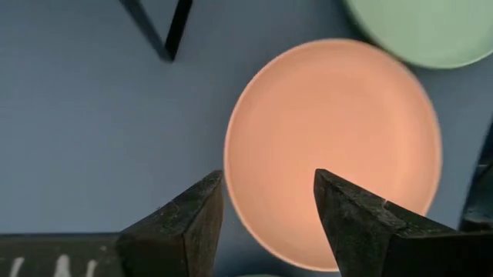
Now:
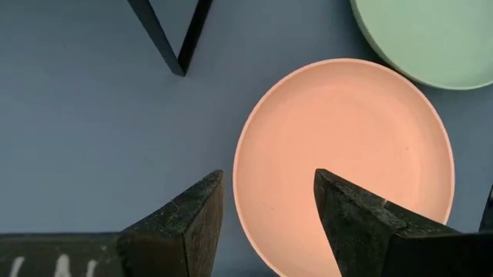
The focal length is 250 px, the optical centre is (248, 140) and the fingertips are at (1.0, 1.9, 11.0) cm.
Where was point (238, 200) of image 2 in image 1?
[233, 191]
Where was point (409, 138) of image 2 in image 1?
[399, 122]
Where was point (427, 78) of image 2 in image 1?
[418, 57]
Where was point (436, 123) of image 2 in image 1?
[425, 107]
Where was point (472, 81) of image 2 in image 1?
[463, 57]
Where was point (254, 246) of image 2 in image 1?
[254, 236]
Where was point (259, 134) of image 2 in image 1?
[247, 122]
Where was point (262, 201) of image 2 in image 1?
[257, 193]
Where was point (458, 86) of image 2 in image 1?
[449, 64]
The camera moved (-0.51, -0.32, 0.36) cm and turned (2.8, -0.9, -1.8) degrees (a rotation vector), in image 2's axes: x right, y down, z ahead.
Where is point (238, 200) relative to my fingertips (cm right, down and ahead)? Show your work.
In image 1: (233, 191)
Lens distortion: small
Without the rotation = (233, 191) rotated by (-2.8, 0.9, 1.8) degrees = (235, 203)
Disparity in x = 235 − 238 = -3 px, too small to triangulate
Estimated depth ≈ 18.4 cm
Right of the camera = (x − centre x) × depth ÷ focal length = (238 − 248) × 18.4 ÷ 250 = -0.7 cm
Down from the camera = (y − centre y) × depth ÷ focal length = (200 − 140) × 18.4 ÷ 250 = 4.4 cm
Offset = (right, down, depth) − fingertips = (-0.7, 4.4, 18.4) − (1.0, 1.9, 11.0) = (-1.7, 2.5, 7.4) cm
Between the fingers? no
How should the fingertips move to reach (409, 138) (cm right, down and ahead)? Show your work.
In image 1: (399, 122)
Lens distortion: small
Without the rotation = (399, 122) rotated by (-2.8, 0.9, 1.8) degrees = (404, 139)
Disparity in x = 404 − 409 = -5 px, too small to triangulate
Estimated depth ≈ 22.6 cm
Right of the camera = (x − centre x) × depth ÷ focal length = (409 − 248) × 22.6 ÷ 250 = 14.6 cm
Down from the camera = (y − centre y) × depth ÷ focal length = (138 − 140) × 22.6 ÷ 250 = -0.2 cm
Offset = (right, down, depth) − fingertips = (14.6, -0.2, 22.6) − (1.0, 1.9, 11.0) = (13.6, -2.1, 11.6) cm
Between the fingers? no
